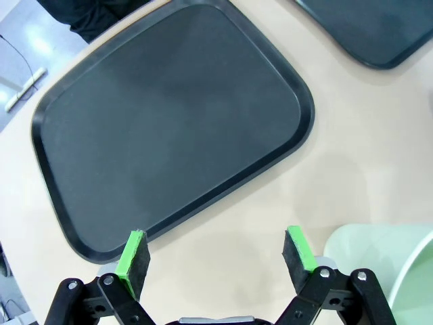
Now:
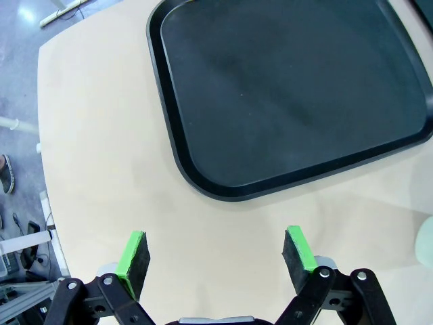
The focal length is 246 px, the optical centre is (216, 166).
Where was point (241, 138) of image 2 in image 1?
[101, 203]
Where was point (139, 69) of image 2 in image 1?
[34, 165]
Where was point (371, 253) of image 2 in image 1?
[259, 279]
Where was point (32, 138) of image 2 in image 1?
hidden
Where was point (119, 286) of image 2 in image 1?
on the gripper
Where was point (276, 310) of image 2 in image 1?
out of view
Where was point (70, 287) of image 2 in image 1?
on the gripper
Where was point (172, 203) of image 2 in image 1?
[74, 264]
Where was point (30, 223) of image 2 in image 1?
hidden
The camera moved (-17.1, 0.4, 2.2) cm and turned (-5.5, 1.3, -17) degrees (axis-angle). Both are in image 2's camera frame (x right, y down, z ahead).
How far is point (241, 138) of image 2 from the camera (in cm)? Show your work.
Match in image 1: (101, 203)
Lens distortion: too large to triangulate
Depth ≈ 24.6 cm
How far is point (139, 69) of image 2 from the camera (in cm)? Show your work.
Match in image 1: (34, 165)
Lens distortion: too large to triangulate
Depth ≈ 26.1 cm
